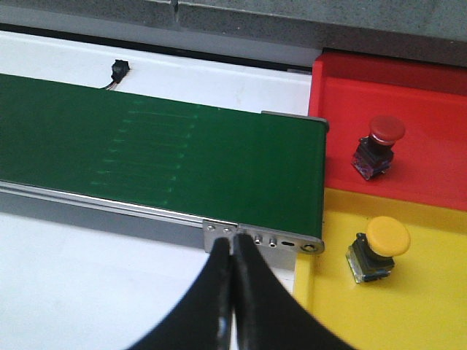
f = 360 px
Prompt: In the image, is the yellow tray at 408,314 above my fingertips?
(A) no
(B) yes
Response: (A)

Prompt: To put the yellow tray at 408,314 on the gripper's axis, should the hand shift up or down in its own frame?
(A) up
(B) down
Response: (B)

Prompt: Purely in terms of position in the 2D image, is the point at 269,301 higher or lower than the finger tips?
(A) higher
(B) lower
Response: (B)

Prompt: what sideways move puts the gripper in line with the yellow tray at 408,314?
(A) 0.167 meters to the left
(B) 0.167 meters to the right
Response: (B)

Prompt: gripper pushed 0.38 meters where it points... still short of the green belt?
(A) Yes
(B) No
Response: (B)

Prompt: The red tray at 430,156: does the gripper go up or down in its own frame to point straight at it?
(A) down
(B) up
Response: (A)

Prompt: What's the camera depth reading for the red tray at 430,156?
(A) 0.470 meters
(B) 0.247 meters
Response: (A)

